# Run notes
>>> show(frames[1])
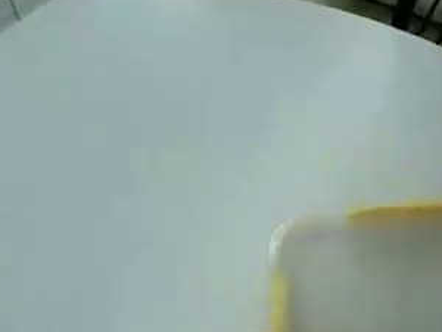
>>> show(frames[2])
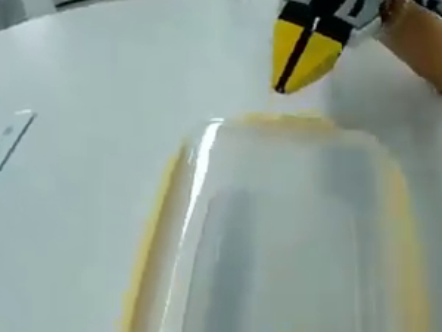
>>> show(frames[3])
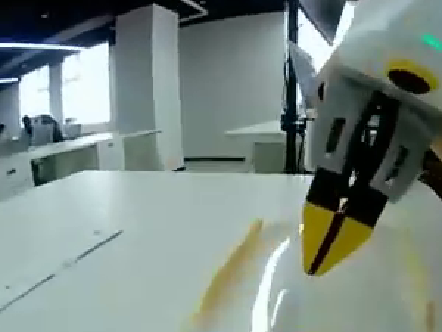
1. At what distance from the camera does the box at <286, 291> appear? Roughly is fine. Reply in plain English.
It's about 310 mm away.
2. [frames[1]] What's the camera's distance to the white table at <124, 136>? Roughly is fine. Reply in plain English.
Around 238 mm.
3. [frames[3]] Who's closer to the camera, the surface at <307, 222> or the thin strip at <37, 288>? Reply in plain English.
the surface at <307, 222>
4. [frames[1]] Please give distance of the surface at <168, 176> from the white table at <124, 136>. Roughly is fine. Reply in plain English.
The distance is about 61 mm.
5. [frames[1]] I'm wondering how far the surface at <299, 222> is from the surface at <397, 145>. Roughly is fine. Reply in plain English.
Close to 97 mm.
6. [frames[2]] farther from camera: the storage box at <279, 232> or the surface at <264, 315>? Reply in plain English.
It would be the storage box at <279, 232>.
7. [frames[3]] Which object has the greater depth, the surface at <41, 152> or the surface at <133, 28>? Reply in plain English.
The surface at <133, 28>, it's more distant.
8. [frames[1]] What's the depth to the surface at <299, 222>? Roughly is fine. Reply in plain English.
Maybe 172 mm.
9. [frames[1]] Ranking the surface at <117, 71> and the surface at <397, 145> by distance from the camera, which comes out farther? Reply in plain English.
The surface at <117, 71> lies farther out.
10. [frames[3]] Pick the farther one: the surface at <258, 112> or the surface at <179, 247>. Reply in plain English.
Farther: the surface at <258, 112>
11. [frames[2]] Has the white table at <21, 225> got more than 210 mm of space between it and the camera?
yes
